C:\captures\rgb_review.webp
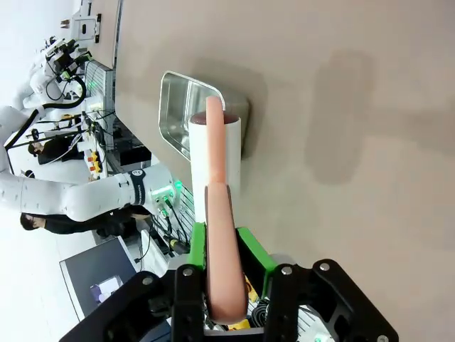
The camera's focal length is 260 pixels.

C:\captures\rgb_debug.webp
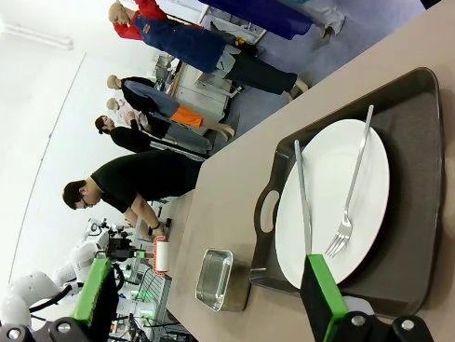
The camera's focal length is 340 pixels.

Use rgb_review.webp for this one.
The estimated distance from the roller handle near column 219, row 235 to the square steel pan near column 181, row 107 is 15.2 inches.
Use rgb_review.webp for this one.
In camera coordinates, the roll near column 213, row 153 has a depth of 6.9 inches.
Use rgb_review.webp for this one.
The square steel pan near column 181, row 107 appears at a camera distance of 18.5 inches.
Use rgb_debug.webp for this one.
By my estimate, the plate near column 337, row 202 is 18.4 inches from the camera.
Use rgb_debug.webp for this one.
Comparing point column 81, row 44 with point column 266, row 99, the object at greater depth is point column 81, row 44.
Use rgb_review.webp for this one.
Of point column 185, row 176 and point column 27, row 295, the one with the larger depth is point column 27, row 295.
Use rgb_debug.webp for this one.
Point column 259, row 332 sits 22.0 inches from the camera.
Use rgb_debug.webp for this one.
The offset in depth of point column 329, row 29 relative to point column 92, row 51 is -98.4 inches.
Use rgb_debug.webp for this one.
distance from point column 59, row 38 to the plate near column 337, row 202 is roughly 206.0 inches
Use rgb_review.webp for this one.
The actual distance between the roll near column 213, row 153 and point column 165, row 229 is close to 36.8 inches.
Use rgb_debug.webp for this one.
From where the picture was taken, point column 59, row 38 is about 175.1 inches away.
